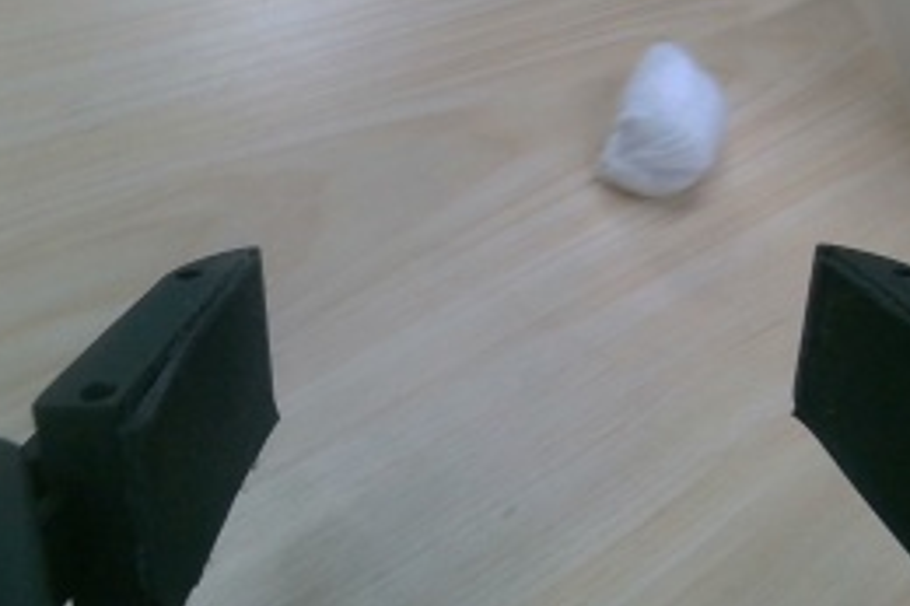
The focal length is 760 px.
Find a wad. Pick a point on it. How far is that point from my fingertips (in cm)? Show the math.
Where the fingertips would meet: at (527, 296), depth ≈ 11.4 cm
Wad: at (666, 120), depth ≈ 18.9 cm
Ahead = object depth - fingertip depth = 18.9 - 11.4 = 7.5 cm
Right of the fingertips ≈ 4.1 cm
Down from the fingertips ≈ -3.9 cm
Total distance = √(ahead² + right² + down²) = √(7.5² + 4.1² + (-3.9)²) = 9.4 cm
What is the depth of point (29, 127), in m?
0.189
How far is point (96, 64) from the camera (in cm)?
20.4
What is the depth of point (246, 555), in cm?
14.0
